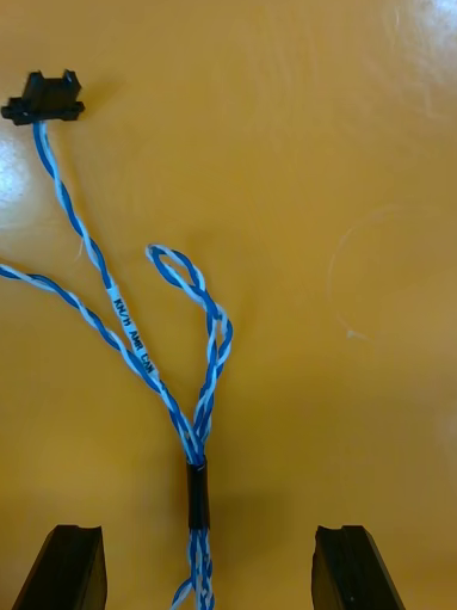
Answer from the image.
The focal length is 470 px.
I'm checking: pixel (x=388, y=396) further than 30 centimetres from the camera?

no

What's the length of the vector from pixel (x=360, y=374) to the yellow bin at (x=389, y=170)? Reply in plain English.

4.7 centimetres

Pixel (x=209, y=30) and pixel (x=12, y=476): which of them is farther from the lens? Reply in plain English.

Pixel (x=12, y=476) is further.

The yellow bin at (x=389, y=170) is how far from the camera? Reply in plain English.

Approximately 9.9 centimetres.

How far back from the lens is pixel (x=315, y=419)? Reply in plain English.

Approximately 11.6 centimetres.

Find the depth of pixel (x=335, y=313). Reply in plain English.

I'd say 10.8 centimetres.

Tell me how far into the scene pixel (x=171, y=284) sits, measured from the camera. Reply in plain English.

10.5 centimetres.

